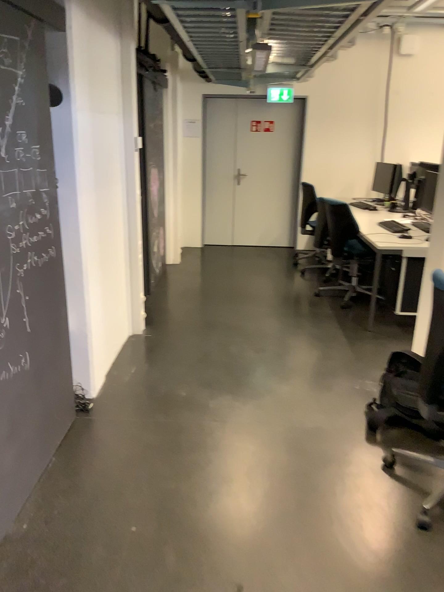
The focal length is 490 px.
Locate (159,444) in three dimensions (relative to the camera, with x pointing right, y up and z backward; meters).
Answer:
(-0.32, -0.81, -2.58)

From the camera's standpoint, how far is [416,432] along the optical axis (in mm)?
2693

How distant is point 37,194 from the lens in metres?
2.12

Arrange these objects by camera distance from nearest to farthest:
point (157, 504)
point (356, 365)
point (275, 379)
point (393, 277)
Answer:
point (157, 504)
point (275, 379)
point (356, 365)
point (393, 277)

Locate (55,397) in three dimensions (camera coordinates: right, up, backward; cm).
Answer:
(-82, -54, -245)

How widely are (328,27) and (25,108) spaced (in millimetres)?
1976

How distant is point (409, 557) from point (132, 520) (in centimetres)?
112

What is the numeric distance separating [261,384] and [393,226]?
2.29m

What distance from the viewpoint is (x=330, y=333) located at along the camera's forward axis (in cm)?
403

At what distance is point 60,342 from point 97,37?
5.75 ft

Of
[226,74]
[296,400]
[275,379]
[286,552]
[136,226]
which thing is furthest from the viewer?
[226,74]

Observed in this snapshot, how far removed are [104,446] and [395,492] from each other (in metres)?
1.44

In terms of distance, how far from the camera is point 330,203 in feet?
15.4

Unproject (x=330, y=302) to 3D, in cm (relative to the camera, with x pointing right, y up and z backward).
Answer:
(105, -13, -470)

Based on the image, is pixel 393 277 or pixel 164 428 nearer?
pixel 164 428

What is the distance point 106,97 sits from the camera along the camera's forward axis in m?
3.05

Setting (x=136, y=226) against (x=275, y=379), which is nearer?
(x=275, y=379)

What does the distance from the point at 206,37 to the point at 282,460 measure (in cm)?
263

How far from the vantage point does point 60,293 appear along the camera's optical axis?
2459 millimetres

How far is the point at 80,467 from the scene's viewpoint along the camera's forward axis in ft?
7.84

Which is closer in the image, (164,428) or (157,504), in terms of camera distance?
(157,504)

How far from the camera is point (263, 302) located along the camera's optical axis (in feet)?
15.4

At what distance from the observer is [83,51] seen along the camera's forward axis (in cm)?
256
